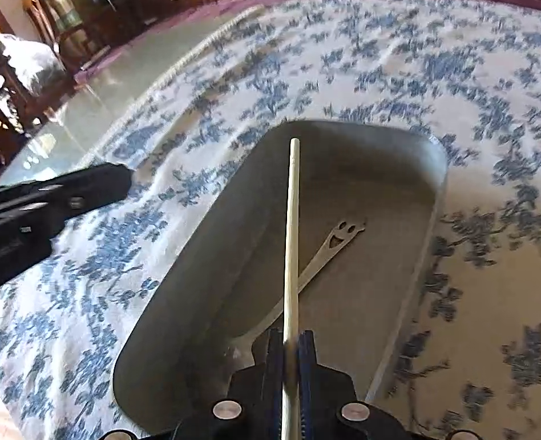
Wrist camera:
Input: From where the camera sits, does pixel (284, 210) lie nearer than pixel (528, 293)? True or false?
Output: false
Input: From where the camera sits, does pixel (327, 207) lie nearer than pixel (165, 306)? True or false?
Output: false
Input: From where the camera sits, does pixel (17, 126) lie nearer than pixel (158, 374)? True or false?
Output: false
Input: At what distance from the camera does pixel (74, 206) appear in cm?
Output: 13.6
Input: Compute the norm of the vector from pixel (327, 207) to pixel (284, 210). (Unit: cm)
Output: 3.2
Input: Measure how far pixel (528, 293) and pixel (165, 306) are from each other. (Unit: cm)
Output: 20.9
Input: Quick check: how far is pixel (158, 374) from pixel (17, 126) in cm?
Output: 160.0
